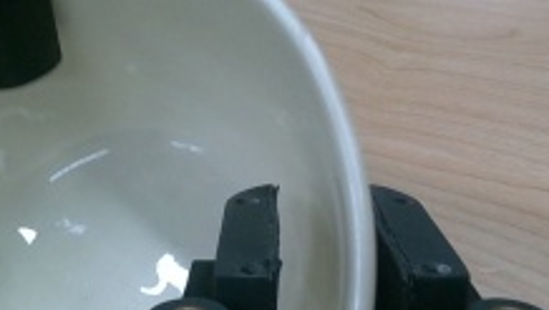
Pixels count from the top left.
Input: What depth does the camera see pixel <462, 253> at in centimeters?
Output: It's 21.2 centimetres away.
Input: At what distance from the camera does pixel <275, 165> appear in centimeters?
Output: Approximately 12.7 centimetres.
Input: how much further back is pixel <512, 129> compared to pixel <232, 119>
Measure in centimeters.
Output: Pixel <512, 129> sits 11.4 centimetres further back.
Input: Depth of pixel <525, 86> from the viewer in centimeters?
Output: Somewhere near 26.5 centimetres.
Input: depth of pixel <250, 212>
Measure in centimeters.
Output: Roughly 8.8 centimetres.
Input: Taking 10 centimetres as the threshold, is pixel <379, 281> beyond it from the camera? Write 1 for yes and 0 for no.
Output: 0
